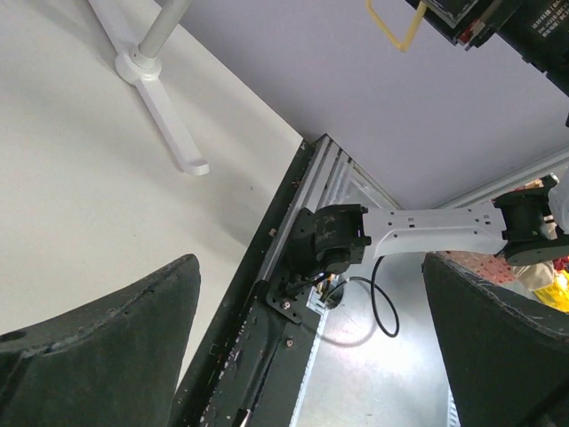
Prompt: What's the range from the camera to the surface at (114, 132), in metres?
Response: 0.527 m.

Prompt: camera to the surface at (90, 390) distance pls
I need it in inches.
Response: 3.1 in.

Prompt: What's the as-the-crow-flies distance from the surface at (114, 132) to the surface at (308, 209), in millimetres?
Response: 324 mm.

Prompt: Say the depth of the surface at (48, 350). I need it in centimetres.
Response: 6.8 cm.

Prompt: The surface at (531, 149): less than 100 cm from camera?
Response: Yes.

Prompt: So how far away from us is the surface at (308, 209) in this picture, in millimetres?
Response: 679 mm.

